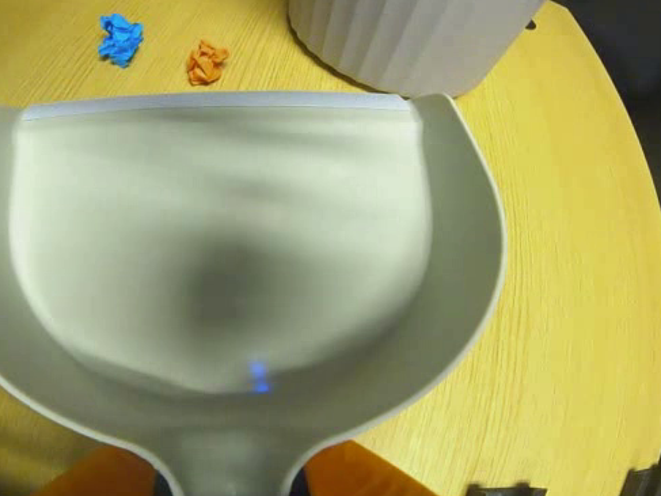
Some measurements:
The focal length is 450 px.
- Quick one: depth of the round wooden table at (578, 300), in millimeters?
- It's roughly 266 millimeters from the lens.
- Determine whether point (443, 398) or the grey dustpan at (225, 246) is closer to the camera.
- Should be the grey dustpan at (225, 246).
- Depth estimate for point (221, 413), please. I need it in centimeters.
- It's roughly 13.2 centimeters from the lens.
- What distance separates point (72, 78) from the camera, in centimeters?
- Maybe 26.0 centimeters.
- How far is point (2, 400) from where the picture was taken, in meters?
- Around 0.169 meters.
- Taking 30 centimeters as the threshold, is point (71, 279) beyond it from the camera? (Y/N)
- N
